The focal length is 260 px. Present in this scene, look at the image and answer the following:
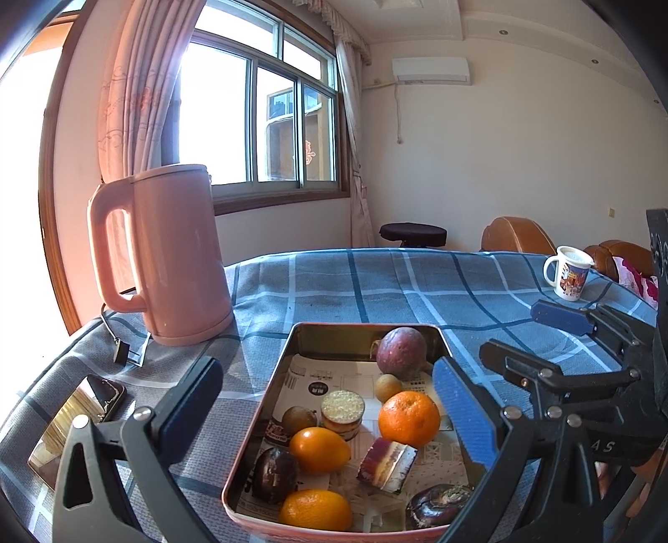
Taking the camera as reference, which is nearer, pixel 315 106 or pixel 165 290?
pixel 165 290

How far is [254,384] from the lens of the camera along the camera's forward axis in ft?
0.769

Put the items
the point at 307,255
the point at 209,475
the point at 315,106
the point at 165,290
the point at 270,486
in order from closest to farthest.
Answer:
1. the point at 270,486
2. the point at 209,475
3. the point at 165,290
4. the point at 307,255
5. the point at 315,106

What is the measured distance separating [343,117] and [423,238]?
1.372 metres

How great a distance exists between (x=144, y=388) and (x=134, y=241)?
0.173 meters

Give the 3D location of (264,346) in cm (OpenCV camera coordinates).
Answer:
(-7.3, 7.1, 29.0)

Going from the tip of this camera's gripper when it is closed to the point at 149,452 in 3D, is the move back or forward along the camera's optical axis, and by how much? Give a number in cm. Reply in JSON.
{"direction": "back", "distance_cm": 8.5}

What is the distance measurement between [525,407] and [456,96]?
9.067ft

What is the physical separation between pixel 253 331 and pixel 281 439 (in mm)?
173

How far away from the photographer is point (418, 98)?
6.374 ft

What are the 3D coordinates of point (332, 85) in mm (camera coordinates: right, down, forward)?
(53, -1940, 1920)

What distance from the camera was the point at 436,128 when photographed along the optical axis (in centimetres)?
199.6

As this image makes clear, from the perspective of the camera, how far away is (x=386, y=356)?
0.720 ft

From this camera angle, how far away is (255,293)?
0.408m

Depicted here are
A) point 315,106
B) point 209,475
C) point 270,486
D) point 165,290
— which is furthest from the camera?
point 315,106

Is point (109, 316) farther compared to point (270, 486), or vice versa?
point (109, 316)

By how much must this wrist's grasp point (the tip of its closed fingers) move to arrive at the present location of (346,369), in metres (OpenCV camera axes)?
(0.020, 0.052, 0.122)

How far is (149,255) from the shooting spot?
25.5 centimetres

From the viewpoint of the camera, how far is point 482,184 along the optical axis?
1.985 m

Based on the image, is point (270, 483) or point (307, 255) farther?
point (307, 255)

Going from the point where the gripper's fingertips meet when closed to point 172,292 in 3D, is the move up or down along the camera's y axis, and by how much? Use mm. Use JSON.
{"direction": "up", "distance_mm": 27}

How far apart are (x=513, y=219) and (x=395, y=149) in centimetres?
149.1

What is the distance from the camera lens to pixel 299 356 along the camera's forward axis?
265 millimetres

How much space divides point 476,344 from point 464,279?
192 millimetres

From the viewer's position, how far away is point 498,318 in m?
0.331

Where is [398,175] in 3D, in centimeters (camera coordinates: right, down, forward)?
(73.3, -111.9, 235.2)

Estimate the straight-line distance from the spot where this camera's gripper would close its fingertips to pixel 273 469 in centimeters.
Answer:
7.6
